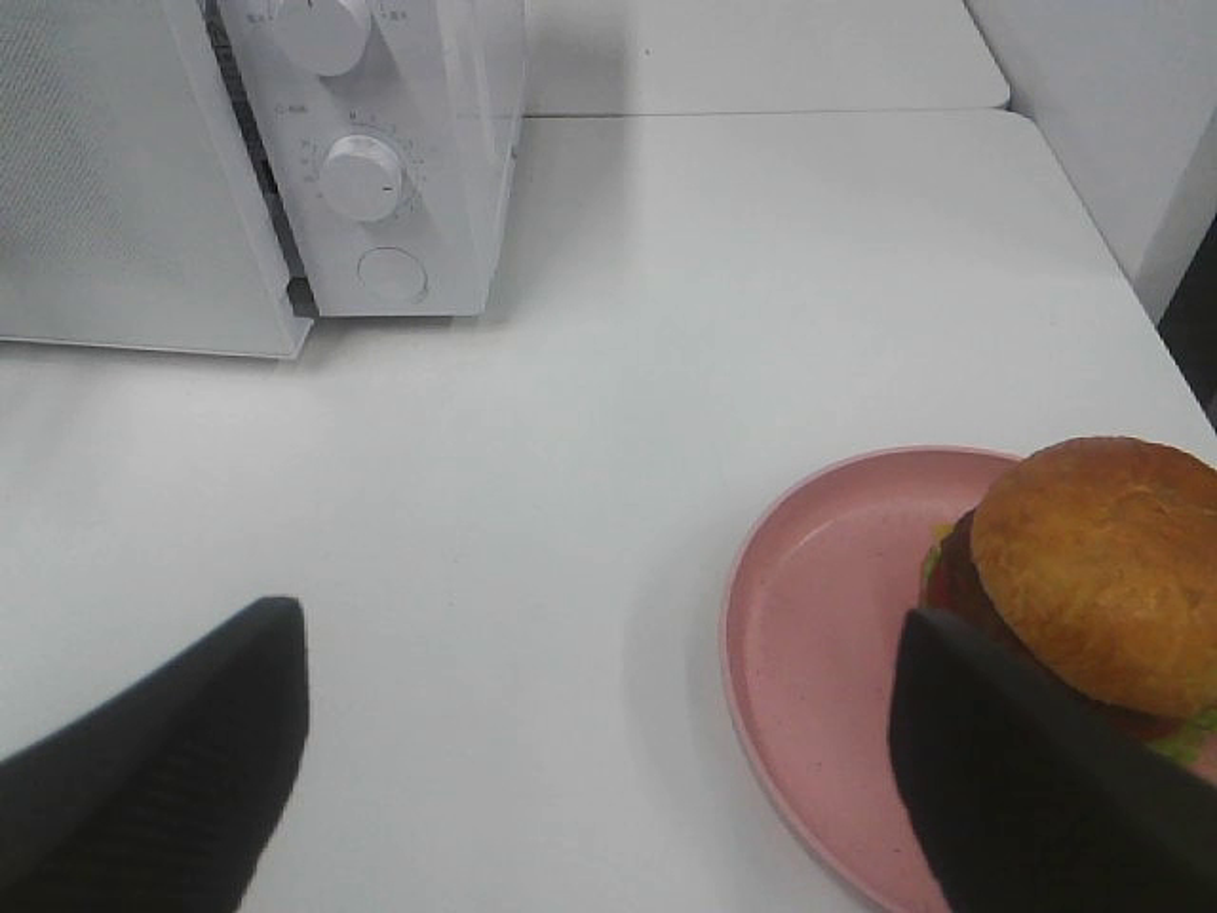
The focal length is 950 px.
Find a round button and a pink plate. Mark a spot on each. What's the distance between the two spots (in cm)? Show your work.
Round button: pixel (390, 274), depth ~ 49.8 cm
Pink plate: pixel (822, 594), depth ~ 38.2 cm
Difference in the image plane ~ 24.7 cm
Depth difference = 49.8 - 38.2 = 11.6 cm
Straight-line distance = sqrt(difference in the image plane**2 + depth difference**2) = sqrt(24.7**2 + 11.6**2) = 27.3 cm
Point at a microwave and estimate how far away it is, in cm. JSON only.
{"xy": [231, 172], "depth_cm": 44.0}
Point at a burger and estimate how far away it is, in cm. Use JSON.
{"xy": [1084, 560], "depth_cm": 28.6}
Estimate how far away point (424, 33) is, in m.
0.407
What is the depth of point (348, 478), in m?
0.453
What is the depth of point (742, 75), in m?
0.703
